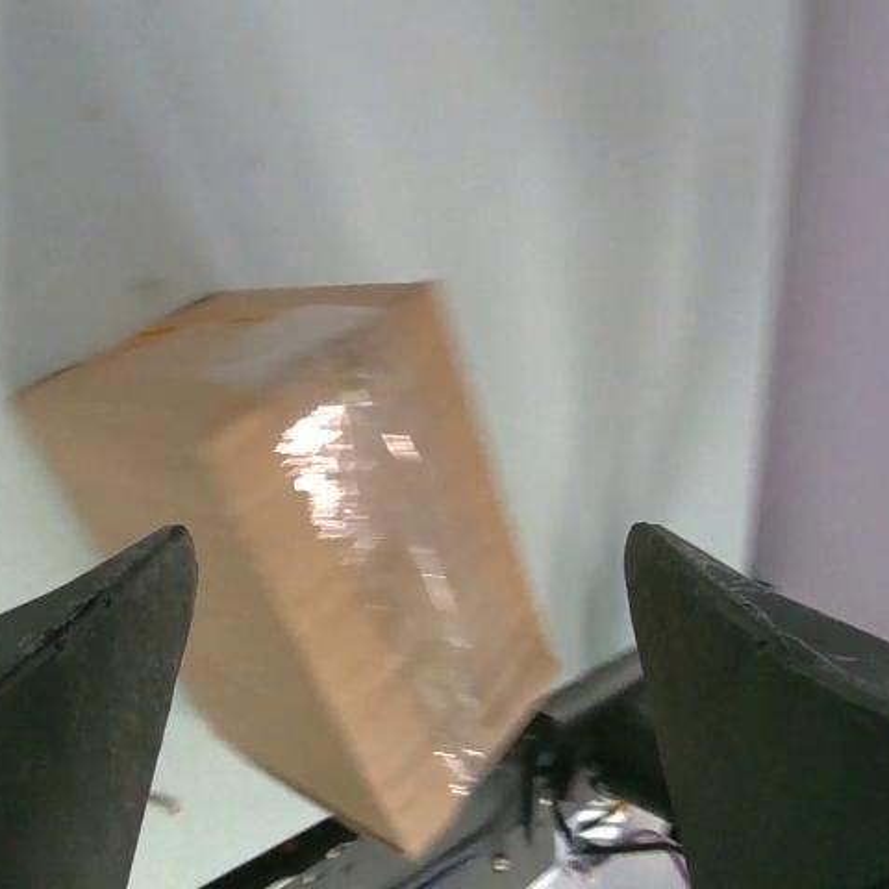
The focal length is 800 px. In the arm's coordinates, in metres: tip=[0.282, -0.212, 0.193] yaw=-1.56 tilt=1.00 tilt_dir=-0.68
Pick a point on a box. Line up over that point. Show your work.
Box: at (267, 426)
Where the gripper would land: (200, 478)
Gap right in the image ~ 0.015 m
Gap up in the image ~ 0.013 m
Image right, in the arm's axes = (cos(yaw), sin(yaw)) = (cos(-1.56), sin(-1.56)) = (0.011, -1.000)
Image up, in the arm's axes = (-sin(yaw), cos(yaw)) = (1.000, 0.011)
Move = gap right * image right + gap up * image up = 0.015 * (0.011, -1.000) + 0.013 * (1.000, 0.011) = (0.013, -0.015) m
Goal = tip + move = (0.282, -0.212) + (0.013, -0.015) = (0.295, -0.227) m
Distance to move = sqrt(0.013**2 + (-0.015)**2) = 0.01985 m
Lined up before moving (within 0.02 m)? 0.01985 < 0.02, so yes
